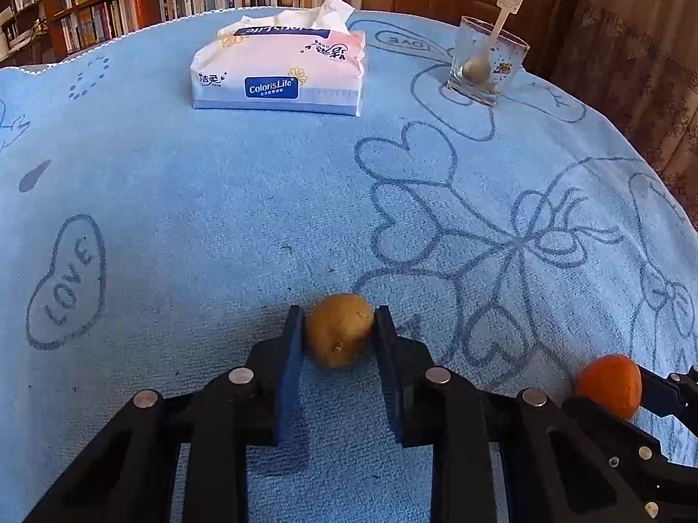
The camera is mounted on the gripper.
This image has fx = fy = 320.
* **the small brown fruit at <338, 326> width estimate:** 24 mm.
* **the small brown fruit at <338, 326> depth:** 109 mm.
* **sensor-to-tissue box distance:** 191 mm.
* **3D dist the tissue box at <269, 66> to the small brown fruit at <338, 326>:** 174 mm.
